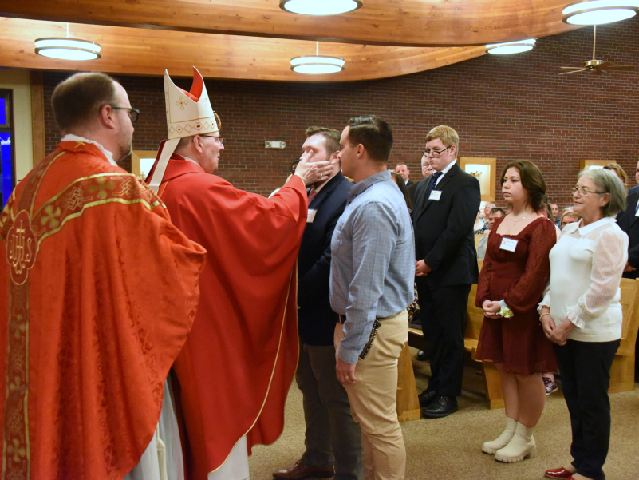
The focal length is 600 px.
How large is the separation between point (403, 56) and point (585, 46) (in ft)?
14.9

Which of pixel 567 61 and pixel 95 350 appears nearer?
pixel 95 350

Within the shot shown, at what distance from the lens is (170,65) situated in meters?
8.63

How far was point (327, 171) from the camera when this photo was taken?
2.59 meters

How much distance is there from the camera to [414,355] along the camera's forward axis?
5.56 meters

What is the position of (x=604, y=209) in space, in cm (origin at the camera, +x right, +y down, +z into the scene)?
(130, -14, 276)

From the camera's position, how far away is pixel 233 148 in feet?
33.3

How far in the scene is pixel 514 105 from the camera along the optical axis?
12.1 m

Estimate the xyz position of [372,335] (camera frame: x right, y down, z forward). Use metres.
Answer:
(0.20, 0.36, 2.26)

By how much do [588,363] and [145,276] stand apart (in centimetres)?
199

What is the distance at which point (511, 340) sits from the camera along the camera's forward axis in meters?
3.08

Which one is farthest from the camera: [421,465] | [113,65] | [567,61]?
[567,61]

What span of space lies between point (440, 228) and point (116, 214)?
261 cm

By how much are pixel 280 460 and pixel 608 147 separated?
11888 mm

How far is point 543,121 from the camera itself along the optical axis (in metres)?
12.3

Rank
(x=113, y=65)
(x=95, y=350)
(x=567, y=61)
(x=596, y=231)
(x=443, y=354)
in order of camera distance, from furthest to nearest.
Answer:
(x=567, y=61), (x=113, y=65), (x=443, y=354), (x=596, y=231), (x=95, y=350)

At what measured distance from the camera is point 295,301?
2.44m

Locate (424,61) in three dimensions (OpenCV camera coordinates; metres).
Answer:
(1.84, -3.13, 10.57)

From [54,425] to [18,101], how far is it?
867cm

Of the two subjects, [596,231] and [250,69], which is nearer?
[596,231]

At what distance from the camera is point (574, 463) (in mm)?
2890

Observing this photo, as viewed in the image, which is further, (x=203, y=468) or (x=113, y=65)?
(x=113, y=65)

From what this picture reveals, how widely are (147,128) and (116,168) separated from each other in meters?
8.29
